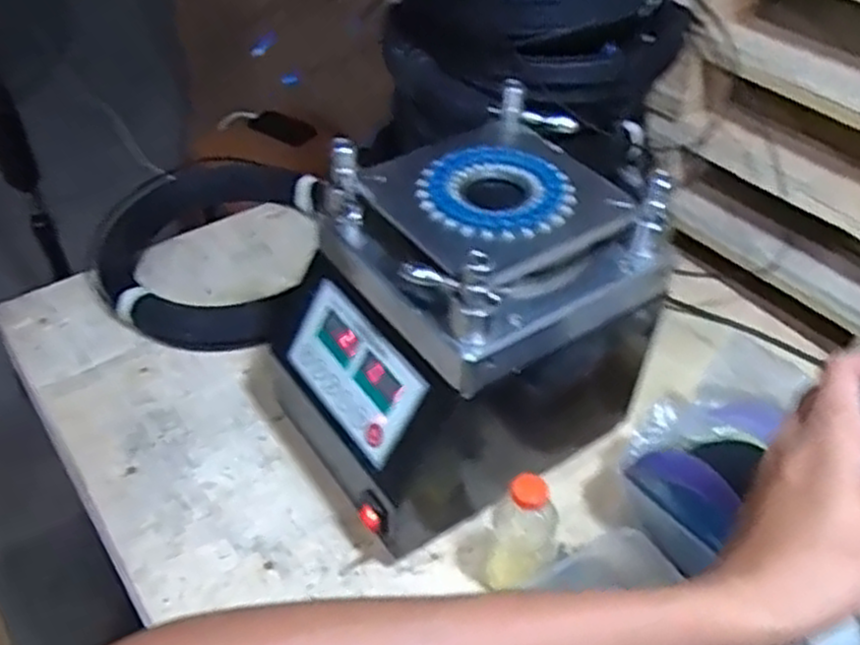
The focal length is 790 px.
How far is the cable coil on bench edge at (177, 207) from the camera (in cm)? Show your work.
Edges: (111, 216), (312, 216)
Actual span ≈ 24.6 cm
Apparent span = 312 - 111 = 201 px
Distance = focal length * actual span / apparent span = 790 * 24.6 / 201 = 96.7 cm
